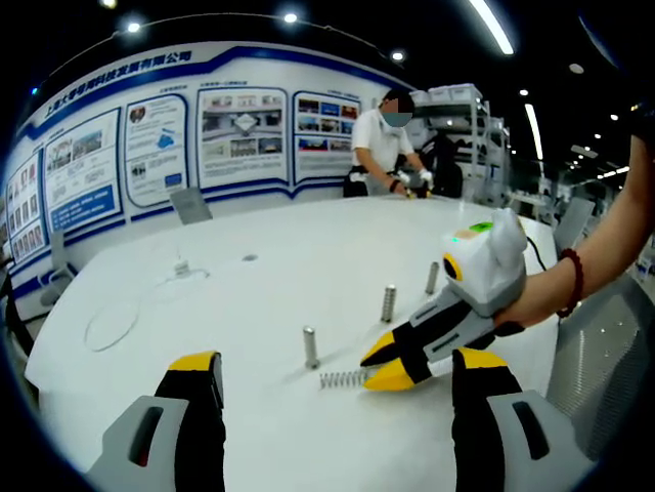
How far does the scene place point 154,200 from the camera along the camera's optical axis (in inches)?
57.91

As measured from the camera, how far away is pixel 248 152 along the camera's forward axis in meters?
1.879

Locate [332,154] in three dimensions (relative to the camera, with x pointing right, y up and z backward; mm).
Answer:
(-21, 1169, -2430)

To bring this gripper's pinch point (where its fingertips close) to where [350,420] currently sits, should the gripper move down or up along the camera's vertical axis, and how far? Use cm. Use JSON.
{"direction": "down", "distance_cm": 9.9}

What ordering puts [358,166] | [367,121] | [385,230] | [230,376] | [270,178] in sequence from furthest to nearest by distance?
[270,178]
[358,166]
[367,121]
[385,230]
[230,376]

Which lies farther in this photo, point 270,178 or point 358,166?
point 270,178

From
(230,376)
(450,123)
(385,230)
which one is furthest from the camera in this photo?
(450,123)

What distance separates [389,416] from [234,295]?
0.309 meters

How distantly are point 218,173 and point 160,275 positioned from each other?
5.697 feet

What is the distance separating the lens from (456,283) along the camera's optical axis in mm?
170

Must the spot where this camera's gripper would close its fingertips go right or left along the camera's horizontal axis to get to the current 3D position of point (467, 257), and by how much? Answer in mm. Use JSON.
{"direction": "right", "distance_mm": 100}

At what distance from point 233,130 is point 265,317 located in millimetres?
2087

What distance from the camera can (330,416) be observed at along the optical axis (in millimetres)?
162

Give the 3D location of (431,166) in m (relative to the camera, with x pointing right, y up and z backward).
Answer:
(1.115, 0.972, -2.173)

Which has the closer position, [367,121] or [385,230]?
[385,230]

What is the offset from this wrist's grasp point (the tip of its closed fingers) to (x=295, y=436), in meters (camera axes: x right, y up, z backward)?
(-0.038, -0.107, -0.025)

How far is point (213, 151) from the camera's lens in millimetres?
1674

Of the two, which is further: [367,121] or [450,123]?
[450,123]

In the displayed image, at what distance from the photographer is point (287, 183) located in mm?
2244

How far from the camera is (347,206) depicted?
1.086m

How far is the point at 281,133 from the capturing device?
200.2cm

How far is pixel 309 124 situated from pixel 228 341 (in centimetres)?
244.1

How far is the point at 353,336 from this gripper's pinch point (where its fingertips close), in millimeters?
163

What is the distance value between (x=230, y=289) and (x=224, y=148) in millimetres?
1927

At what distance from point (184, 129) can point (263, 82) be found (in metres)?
0.932

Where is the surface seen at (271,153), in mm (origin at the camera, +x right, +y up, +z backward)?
(-644, 1018, -2024)

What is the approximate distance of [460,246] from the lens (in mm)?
153
